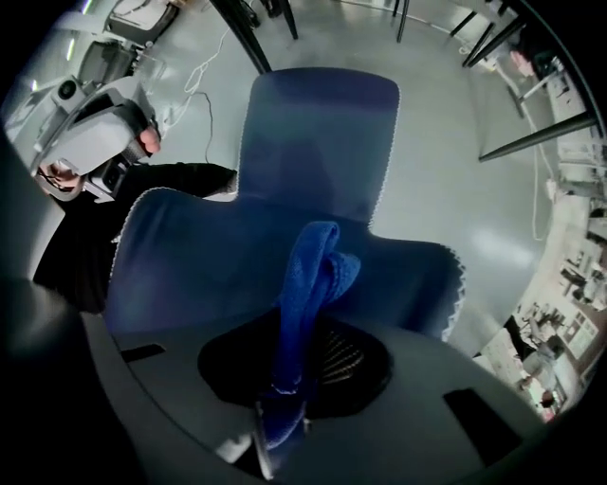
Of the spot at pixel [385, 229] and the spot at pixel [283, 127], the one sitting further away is the spot at pixel [385, 229].
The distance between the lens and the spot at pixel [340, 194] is 323 millimetres.
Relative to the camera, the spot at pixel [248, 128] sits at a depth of 317 millimetres.
